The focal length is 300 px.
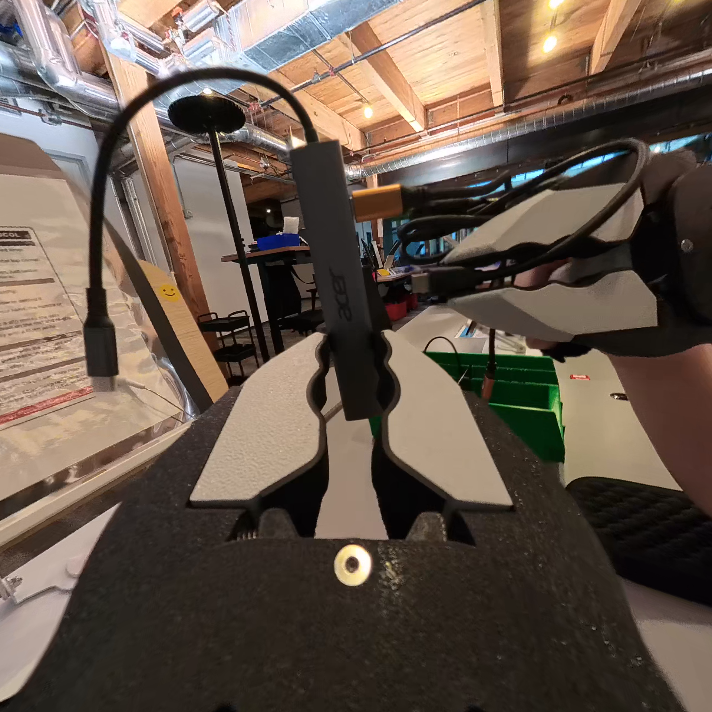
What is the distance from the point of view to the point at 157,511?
0.197 ft

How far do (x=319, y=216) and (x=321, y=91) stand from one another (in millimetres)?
5749

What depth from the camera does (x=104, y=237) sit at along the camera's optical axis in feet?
1.13

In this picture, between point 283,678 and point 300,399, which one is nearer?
point 283,678

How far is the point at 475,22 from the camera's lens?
11.196ft

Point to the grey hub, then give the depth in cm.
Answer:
[335, 269], 13.0 cm

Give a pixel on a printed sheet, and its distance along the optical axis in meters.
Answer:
[38,308], 0.287 meters

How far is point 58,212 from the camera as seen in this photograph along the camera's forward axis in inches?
12.39

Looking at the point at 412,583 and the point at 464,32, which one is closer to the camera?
the point at 412,583

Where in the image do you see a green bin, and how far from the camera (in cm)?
(520,408), 37.8 cm

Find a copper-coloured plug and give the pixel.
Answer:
(375, 202)

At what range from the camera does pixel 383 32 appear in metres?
3.35

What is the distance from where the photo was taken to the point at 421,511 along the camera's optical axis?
6.8 centimetres

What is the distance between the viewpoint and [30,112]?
2.71 m

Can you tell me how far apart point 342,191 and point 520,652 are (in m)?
0.14

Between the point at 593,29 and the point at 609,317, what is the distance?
6.15 meters

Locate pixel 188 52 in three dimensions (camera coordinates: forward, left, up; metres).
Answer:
(2.179, 1.219, 2.217)

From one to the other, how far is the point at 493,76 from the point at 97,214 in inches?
217.20

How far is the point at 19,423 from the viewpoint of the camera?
25.6cm

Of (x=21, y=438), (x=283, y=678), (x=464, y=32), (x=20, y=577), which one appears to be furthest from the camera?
(x=464, y=32)

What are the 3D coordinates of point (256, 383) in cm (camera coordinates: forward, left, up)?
(9.5, 3.2, -0.9)
